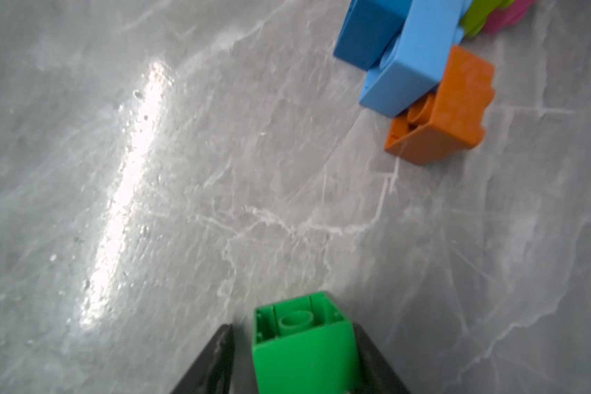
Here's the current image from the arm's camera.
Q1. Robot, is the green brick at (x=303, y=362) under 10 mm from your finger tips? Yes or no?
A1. no

